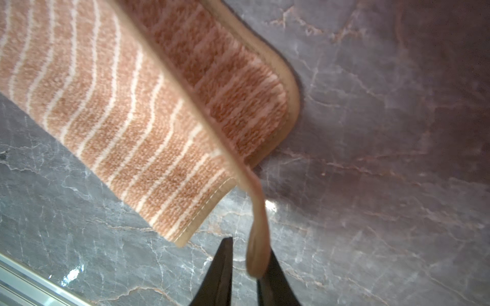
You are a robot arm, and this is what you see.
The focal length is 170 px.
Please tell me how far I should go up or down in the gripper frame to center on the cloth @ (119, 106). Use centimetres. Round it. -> 6 up
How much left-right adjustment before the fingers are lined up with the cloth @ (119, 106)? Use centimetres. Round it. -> 8 to the left
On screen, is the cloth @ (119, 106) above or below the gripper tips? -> above
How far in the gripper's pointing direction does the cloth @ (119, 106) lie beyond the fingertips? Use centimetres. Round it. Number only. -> 4
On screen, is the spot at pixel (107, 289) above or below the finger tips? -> below
